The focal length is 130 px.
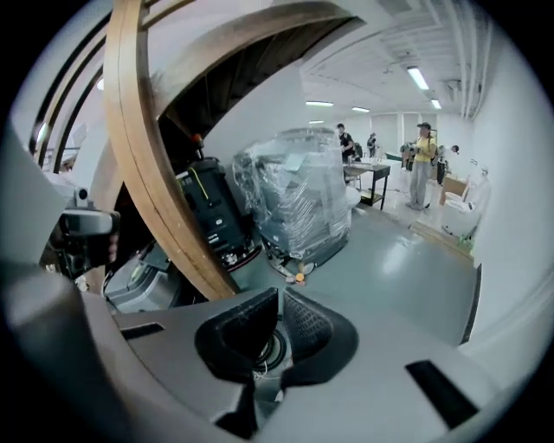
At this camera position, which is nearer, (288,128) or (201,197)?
(201,197)

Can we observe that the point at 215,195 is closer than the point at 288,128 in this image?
Yes

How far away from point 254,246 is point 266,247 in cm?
18.2

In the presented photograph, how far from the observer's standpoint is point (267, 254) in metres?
1.276

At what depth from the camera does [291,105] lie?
1.609m

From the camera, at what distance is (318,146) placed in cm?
68.5

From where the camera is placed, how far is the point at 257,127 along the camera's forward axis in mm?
1555

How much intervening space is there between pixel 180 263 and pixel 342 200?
1117 millimetres

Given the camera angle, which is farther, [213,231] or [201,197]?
[213,231]

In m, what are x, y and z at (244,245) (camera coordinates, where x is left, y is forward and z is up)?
(0.380, 1.332, -0.237)

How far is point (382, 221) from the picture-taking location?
59.67 inches

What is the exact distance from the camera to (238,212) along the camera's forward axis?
127.2 cm

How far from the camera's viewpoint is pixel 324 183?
0.802 meters

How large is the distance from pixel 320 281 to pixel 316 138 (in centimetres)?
106.8

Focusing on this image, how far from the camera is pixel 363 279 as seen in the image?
0.965 m

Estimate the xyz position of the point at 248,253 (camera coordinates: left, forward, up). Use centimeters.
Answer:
(35.3, 136.4, -33.6)

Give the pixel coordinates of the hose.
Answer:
(271,348)

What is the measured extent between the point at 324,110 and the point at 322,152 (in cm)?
384.9
